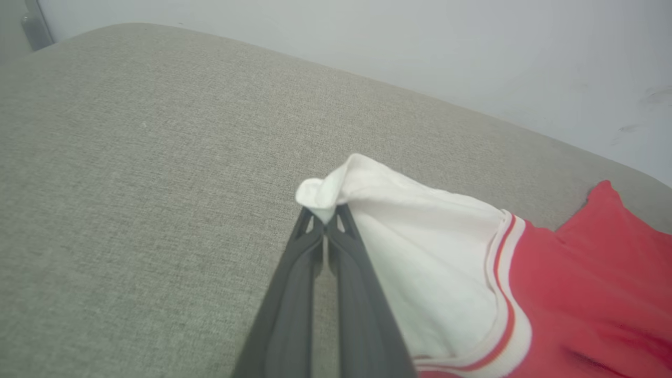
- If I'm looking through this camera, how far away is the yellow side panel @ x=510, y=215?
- Not found.
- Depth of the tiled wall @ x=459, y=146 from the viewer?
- Not visible.
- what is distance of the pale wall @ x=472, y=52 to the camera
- 542 millimetres.
